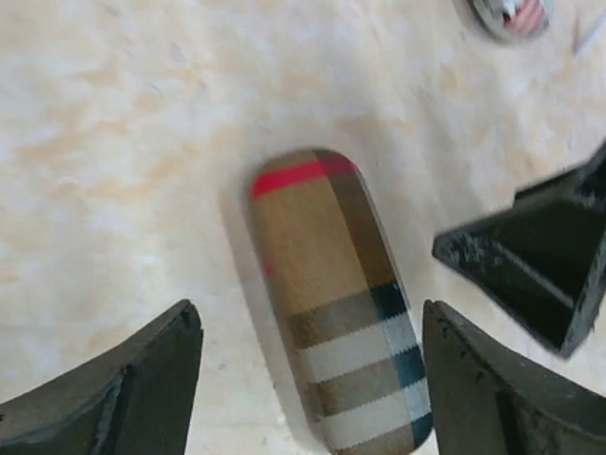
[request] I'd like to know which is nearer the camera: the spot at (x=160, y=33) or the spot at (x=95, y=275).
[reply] spot at (x=95, y=275)
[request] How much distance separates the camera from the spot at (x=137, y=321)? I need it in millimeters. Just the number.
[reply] 258
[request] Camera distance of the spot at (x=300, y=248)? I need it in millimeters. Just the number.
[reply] 262
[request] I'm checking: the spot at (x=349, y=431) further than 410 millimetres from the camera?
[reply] no
